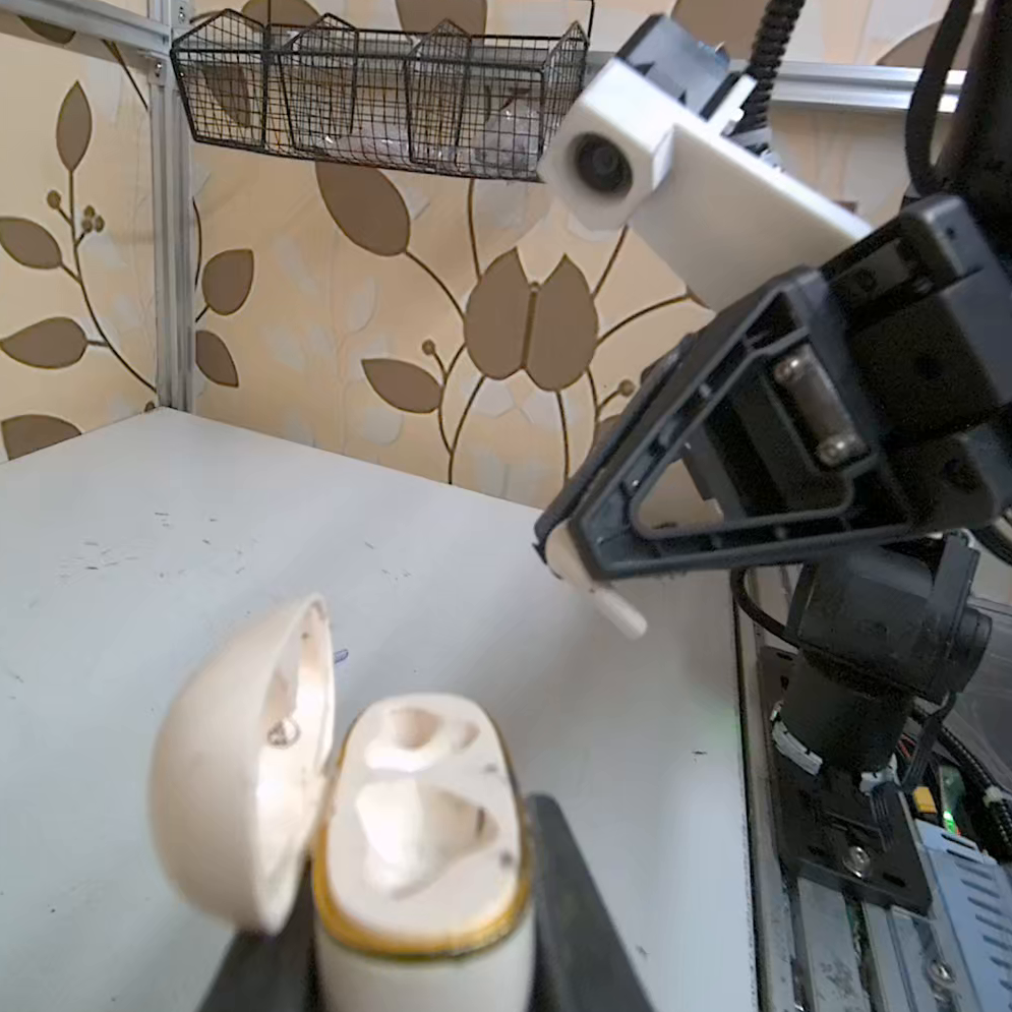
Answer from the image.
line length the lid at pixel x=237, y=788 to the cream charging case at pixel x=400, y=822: 2 cm
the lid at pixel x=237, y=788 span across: 2 cm
